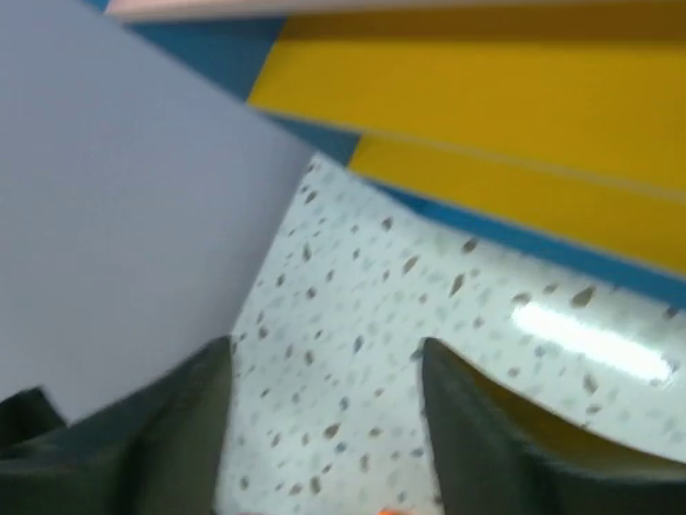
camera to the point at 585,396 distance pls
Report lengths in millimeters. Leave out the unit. 470
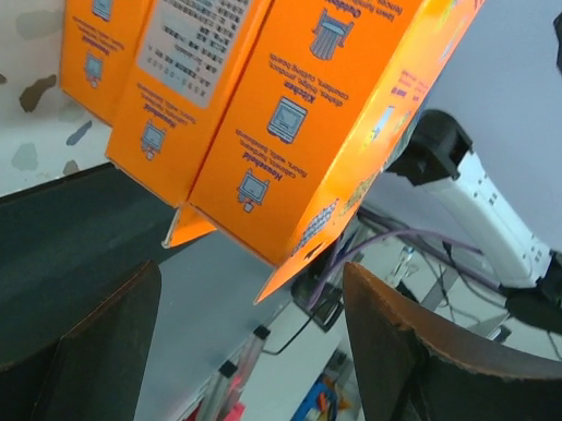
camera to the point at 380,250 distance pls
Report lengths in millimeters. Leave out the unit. 1511
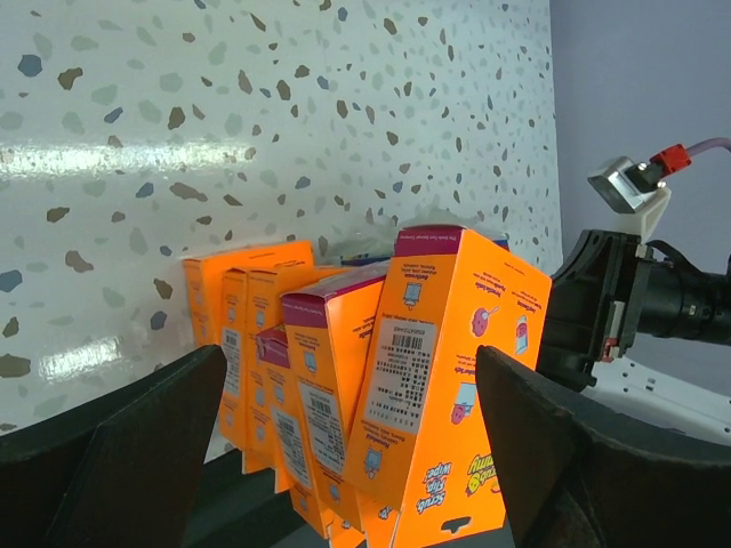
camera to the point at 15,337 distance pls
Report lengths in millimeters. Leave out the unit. 298
